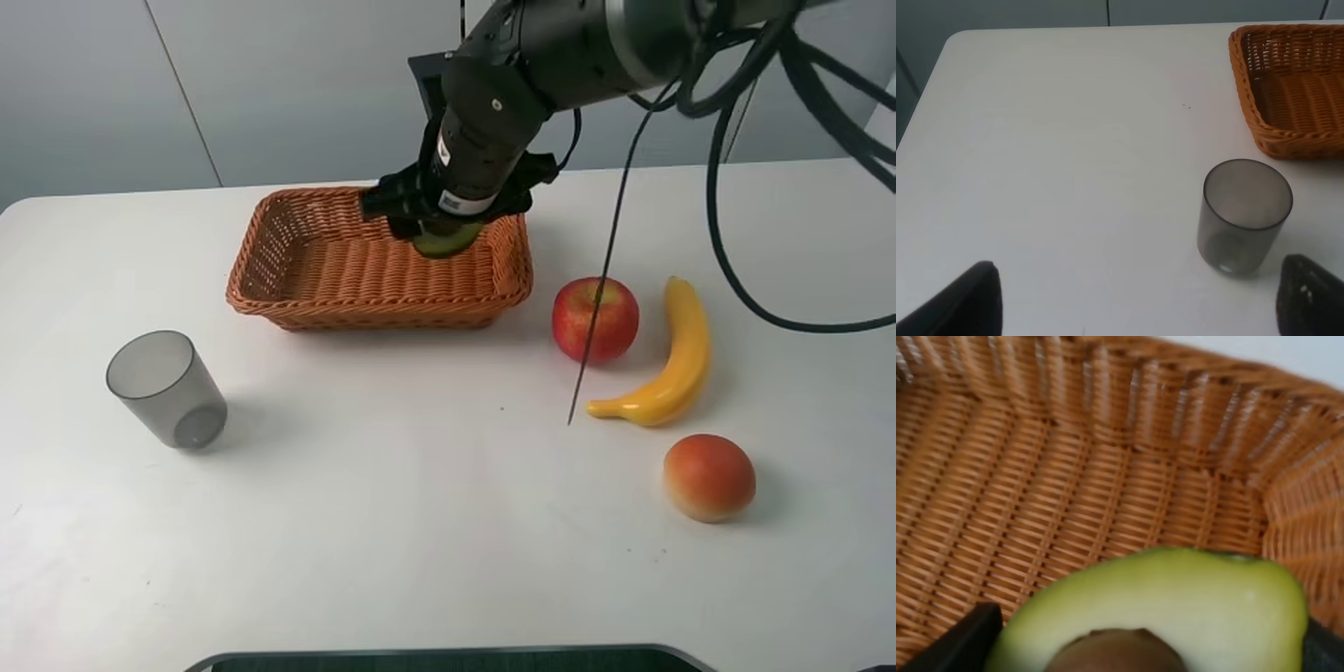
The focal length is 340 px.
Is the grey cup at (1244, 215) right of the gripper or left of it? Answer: right
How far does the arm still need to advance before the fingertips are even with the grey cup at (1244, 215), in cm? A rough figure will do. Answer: 19
